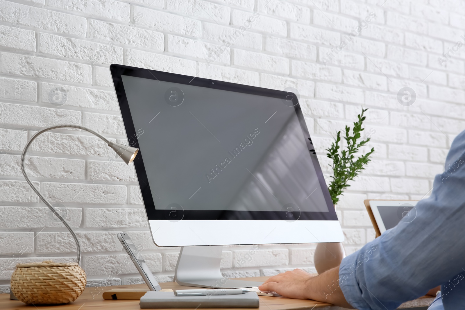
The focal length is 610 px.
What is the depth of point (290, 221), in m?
1.509
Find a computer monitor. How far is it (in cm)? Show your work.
Position in the image: (222, 166)
Edges: (110, 68), (341, 240)
Span in the image = √((341 - 110)² + (240 - 68)²) = 288 px
Real span ≈ 70.6 cm
Depth = focal length · real span / span in the image = 610 · 70.6 / 288 = 149.5 cm
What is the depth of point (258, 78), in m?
2.017
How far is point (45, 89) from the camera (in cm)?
168.0
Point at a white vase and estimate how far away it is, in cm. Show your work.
Position in the image: (328, 255)
Edges: (317, 271), (336, 206)
Span in the image = √((336 - 317)² + (271 - 206)²) = 68 px
Real span ≈ 17.6 cm
Depth = focal length · real span / span in the image = 610 · 17.6 / 68 = 157.9 cm
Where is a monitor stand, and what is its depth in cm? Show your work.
Position in the image: (205, 268)
Edges: (178, 259), (261, 284)
Span in the image = √((261 - 178)² + (284 - 259)²) = 87 px
Real span ≈ 22.1 cm
Depth = focal length · real span / span in the image = 610 · 22.1 / 87 = 155.0 cm
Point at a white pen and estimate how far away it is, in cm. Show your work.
Position in the image: (209, 291)
Edges: (174, 292), (250, 290)
Span in the image = √((250 - 174)² + (292 - 290)²) = 76 px
Real span ≈ 15.4 cm
Depth = focal length · real span / span in the image = 610 · 15.4 / 76 = 123.6 cm
